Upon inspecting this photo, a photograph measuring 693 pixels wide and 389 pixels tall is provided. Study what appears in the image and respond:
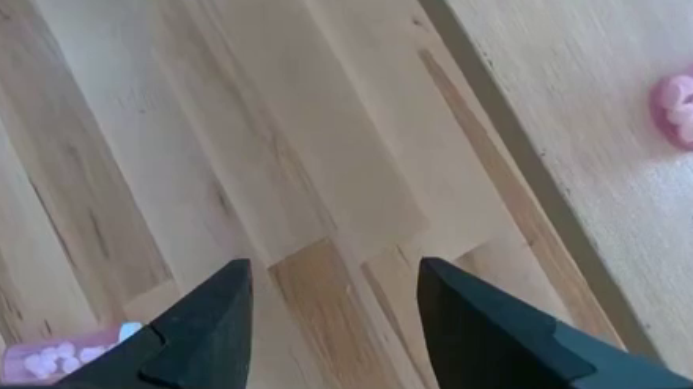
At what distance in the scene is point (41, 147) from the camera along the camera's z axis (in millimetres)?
252

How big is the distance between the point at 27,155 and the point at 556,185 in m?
0.249

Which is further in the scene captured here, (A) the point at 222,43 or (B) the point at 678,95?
(A) the point at 222,43

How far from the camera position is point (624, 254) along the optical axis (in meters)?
0.141

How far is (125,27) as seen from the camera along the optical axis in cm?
27.0

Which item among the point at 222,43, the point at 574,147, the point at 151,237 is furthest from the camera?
the point at 222,43

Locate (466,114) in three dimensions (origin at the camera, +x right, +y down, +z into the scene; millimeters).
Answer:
(68, -46, 301)

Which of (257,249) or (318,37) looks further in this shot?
(318,37)

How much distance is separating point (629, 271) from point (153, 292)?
20.8 cm

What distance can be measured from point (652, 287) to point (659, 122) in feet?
0.148

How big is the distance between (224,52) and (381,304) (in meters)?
0.163

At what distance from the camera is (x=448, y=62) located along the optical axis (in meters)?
0.303

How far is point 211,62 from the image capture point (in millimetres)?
277

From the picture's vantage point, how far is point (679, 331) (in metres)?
0.141

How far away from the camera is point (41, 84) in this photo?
10.12 inches

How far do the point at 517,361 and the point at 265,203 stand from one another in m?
0.211

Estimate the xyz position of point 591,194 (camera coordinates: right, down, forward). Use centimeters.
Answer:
(6.4, 0.0, 14.2)

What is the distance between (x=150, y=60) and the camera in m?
0.270

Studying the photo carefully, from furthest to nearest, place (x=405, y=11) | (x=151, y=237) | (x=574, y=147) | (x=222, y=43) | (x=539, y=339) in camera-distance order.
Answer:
(x=405, y=11), (x=222, y=43), (x=151, y=237), (x=574, y=147), (x=539, y=339)

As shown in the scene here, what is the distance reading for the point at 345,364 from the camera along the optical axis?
0.267 meters

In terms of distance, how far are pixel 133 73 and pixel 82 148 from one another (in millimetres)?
49

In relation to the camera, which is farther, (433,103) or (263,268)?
(433,103)

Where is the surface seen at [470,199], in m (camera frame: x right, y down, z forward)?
(0.068, 0.003, 0.294)
